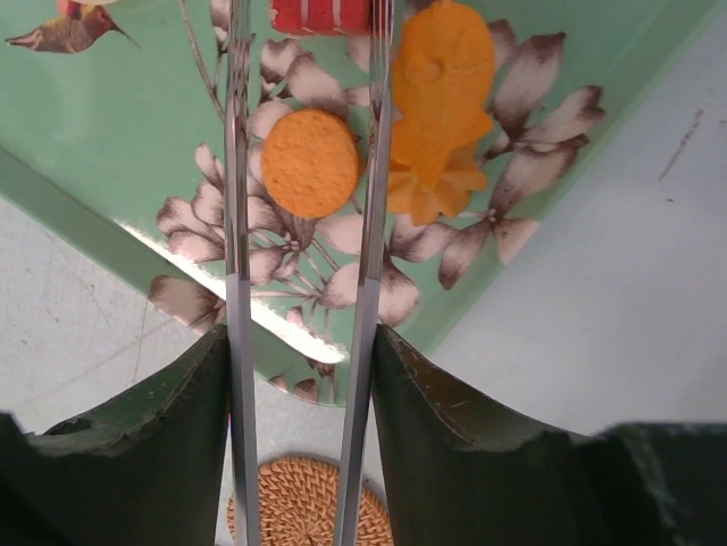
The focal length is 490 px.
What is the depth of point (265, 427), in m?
0.265
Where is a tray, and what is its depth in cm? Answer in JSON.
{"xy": [83, 125], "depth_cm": 23.2}
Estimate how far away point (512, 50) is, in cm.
17.4
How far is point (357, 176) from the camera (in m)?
0.197
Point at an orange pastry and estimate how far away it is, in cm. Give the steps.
Pixel: (310, 156)
Edges: (296, 110), (322, 215)
Size in the image = √((322 - 296)² + (215 - 110)²) = 108 px
Real size ≈ 4.3 cm
Depth = focal length × real size / size in the image = 490 × 4.3 / 108 = 19.5 cm
